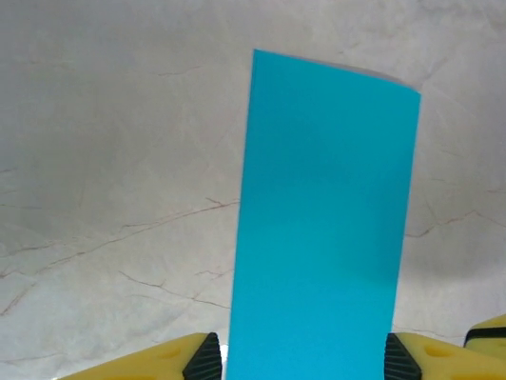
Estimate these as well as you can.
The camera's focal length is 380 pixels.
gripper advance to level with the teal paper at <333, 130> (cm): 10.9
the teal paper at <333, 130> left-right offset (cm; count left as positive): -1.6
